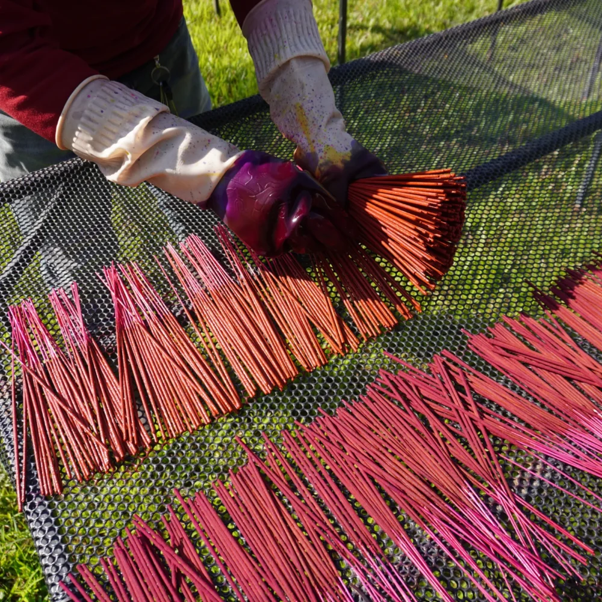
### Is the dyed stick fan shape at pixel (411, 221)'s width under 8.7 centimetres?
No.

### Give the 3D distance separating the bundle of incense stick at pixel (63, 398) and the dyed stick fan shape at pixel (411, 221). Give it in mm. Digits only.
407

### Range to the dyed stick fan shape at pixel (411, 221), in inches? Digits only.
32.6

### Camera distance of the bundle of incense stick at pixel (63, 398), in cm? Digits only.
81.4

